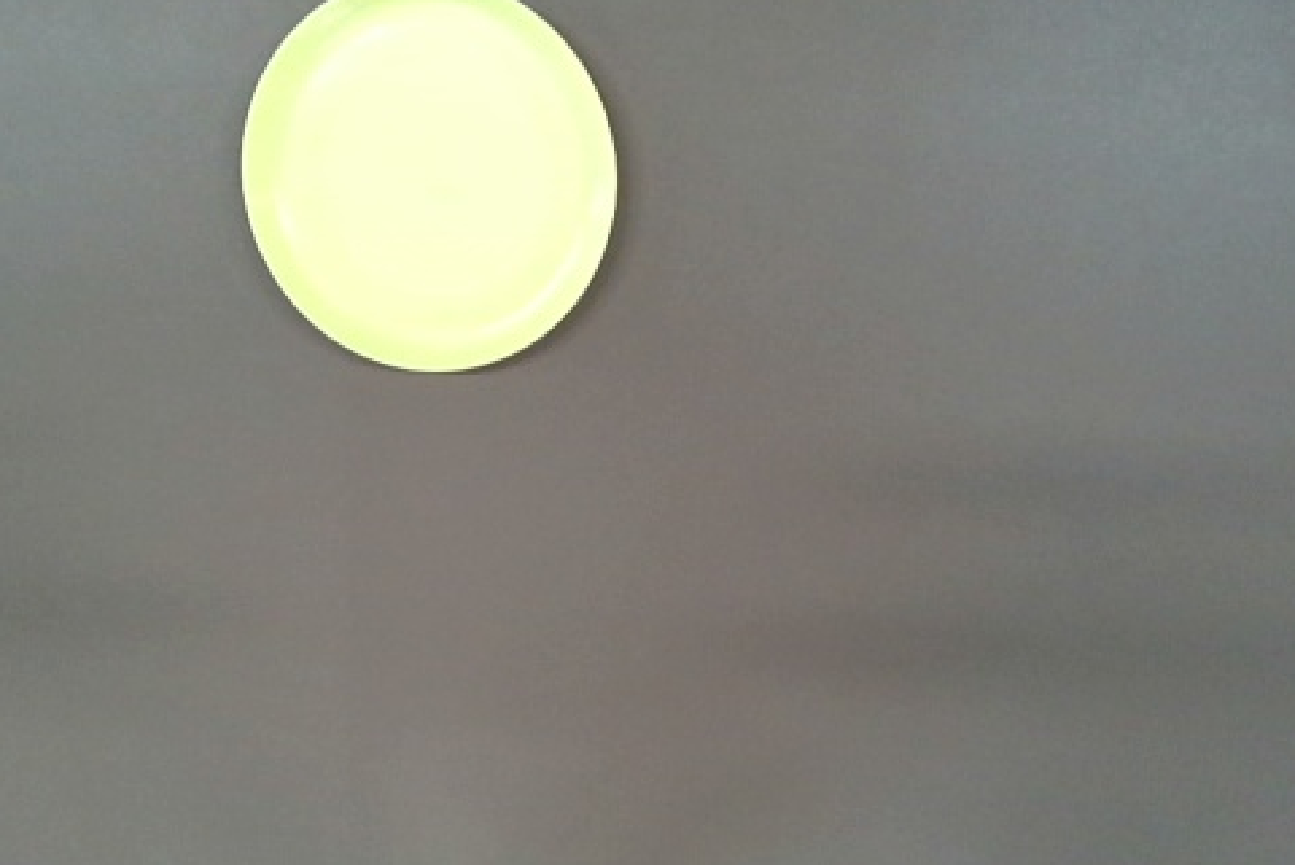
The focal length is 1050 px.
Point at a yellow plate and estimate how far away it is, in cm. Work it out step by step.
Pixel: (426, 133)
Edges: (243, 172), (615, 172)
Span in pixels = 615 - 243 = 372 px
Physical span ≈ 18.5 cm
Depth = focal length × physical span / span in pixels = 1050 × 18.5 / 372 = 52.2 cm
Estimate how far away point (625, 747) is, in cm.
63.8
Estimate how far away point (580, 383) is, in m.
0.565
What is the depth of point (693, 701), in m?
0.627
